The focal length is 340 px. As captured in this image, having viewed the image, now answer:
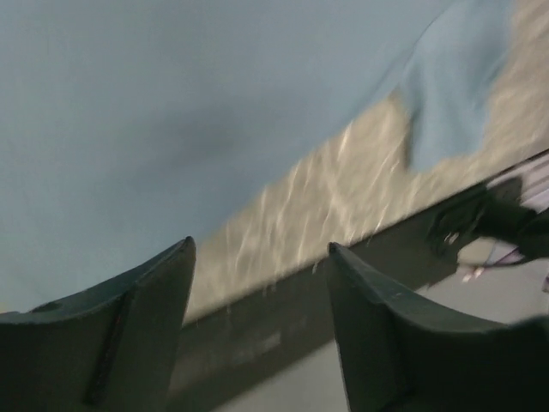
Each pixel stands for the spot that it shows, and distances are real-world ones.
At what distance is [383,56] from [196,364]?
0.36 m

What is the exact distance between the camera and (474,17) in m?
0.39

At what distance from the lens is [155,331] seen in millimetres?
104

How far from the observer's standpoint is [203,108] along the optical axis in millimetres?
269

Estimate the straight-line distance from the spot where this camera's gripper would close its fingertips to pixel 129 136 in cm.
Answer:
15.9

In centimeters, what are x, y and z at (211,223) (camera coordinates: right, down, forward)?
(-5.5, 1.4, 30.0)

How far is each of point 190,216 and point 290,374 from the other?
244 millimetres

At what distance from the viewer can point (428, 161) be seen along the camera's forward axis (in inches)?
16.43

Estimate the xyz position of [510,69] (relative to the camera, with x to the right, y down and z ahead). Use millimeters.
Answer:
(320, -187, 447)

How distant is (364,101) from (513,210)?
0.927ft

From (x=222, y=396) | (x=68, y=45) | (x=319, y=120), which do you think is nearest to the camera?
(x=68, y=45)

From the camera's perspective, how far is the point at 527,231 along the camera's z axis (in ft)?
1.38

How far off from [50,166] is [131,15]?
0.12 meters

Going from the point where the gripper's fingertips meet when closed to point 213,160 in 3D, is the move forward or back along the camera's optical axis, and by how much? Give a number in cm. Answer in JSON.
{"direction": "forward", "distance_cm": 13.6}

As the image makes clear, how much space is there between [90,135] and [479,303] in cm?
63.4

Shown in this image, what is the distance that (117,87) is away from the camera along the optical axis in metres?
0.24

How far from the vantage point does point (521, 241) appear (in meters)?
0.43

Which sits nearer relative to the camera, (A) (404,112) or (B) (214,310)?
(B) (214,310)

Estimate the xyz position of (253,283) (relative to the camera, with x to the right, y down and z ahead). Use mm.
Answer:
(-20, 76, 340)

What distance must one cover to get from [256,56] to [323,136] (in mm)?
100

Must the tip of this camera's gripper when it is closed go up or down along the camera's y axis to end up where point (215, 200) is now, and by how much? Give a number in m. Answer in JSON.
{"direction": "up", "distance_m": 0.025}

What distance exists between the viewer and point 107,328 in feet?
0.24

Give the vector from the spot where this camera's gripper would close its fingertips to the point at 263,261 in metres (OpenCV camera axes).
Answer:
(-0.004, 0.036, 0.190)

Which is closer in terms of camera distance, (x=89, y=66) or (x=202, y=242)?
(x=89, y=66)

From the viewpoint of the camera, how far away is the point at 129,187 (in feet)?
0.85

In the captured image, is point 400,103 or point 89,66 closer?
point 89,66

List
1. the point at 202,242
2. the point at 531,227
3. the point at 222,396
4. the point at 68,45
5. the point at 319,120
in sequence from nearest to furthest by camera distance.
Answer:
1. the point at 68,45
2. the point at 202,242
3. the point at 319,120
4. the point at 222,396
5. the point at 531,227
